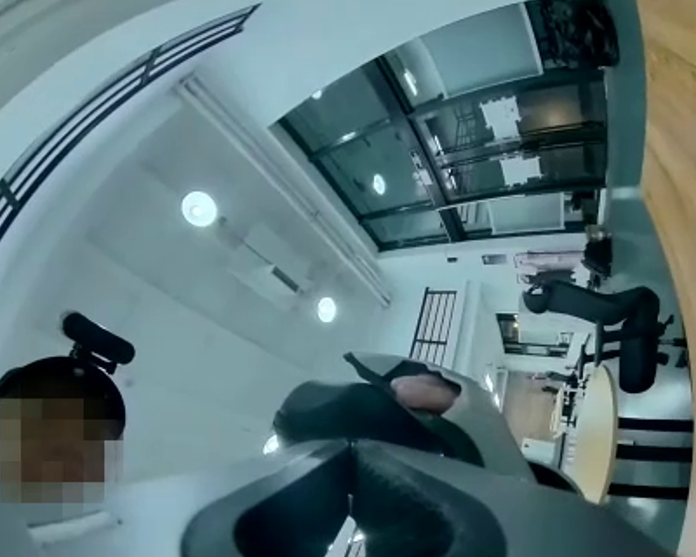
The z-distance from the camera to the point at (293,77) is two hundred sixty-six centimetres.
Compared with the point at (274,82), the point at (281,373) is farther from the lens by one hundred ninety-eight centimetres.
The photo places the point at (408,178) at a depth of three hundred seventy-nine centimetres.
